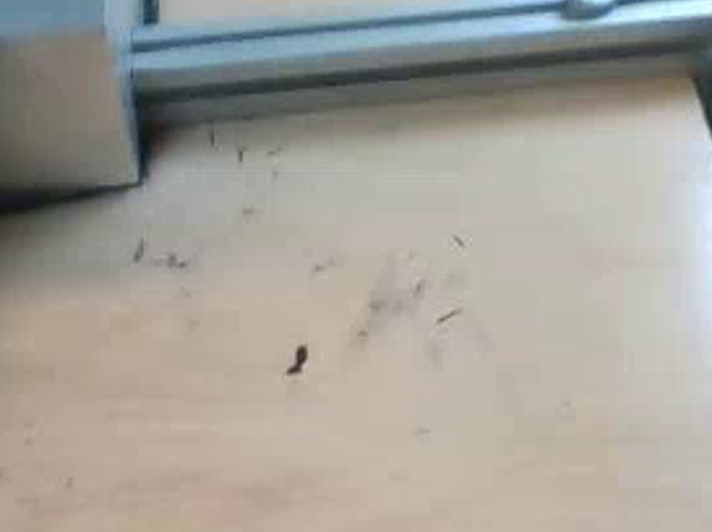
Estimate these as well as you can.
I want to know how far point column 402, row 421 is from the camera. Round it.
0.53 meters.
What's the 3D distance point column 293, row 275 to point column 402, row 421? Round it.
0.08 meters.
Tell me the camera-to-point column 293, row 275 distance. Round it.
0.58 meters.
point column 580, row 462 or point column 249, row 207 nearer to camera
Point column 580, row 462.
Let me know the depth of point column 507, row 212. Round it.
0.60 meters.
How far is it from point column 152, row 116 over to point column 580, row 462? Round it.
0.23 meters.
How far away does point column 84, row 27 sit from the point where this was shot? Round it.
0.57 meters.
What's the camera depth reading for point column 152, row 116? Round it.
0.64 meters.
